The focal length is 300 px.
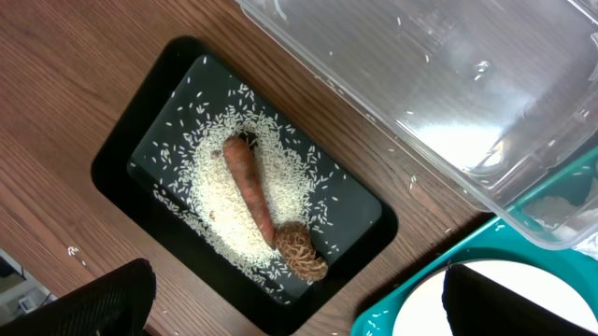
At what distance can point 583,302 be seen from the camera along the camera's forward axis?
0.279 metres

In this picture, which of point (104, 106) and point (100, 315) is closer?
point (100, 315)

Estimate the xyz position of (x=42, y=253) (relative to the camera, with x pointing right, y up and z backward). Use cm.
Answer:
(-33.4, -10.9, -39.0)

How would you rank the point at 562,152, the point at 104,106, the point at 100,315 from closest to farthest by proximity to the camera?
1. the point at 100,315
2. the point at 562,152
3. the point at 104,106

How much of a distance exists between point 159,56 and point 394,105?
0.231m

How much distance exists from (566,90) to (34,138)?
55.7 cm

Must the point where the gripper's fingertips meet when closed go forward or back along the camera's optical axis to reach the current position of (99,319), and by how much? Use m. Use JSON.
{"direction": "back", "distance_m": 0.025}

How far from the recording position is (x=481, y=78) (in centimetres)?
27.0

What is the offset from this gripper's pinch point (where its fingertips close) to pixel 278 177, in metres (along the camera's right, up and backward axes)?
(-0.021, 0.025, -0.222)

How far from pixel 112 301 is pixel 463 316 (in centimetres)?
9.4

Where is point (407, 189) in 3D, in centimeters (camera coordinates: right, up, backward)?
(10.8, -2.0, -30.3)

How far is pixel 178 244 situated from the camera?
0.337 m

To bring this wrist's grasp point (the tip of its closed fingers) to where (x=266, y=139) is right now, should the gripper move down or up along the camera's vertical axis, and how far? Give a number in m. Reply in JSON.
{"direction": "up", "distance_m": 0.064}

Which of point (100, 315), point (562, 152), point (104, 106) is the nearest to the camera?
point (100, 315)

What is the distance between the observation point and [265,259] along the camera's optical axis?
337mm

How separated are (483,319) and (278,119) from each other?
0.255 meters

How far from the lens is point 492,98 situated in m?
0.272

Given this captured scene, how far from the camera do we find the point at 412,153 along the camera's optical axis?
295 millimetres

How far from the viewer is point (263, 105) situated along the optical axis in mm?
306

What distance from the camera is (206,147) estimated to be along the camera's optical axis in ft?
1.056

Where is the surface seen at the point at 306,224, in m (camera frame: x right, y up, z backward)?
(0.007, -0.059, -0.322)

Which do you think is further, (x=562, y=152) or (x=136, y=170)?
(x=136, y=170)

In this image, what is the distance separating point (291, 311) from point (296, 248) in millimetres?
91

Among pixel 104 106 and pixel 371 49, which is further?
pixel 104 106

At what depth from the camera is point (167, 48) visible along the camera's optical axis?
0.967 feet

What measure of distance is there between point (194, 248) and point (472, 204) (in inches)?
11.70

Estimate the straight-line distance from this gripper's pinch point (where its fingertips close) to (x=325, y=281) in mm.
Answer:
252
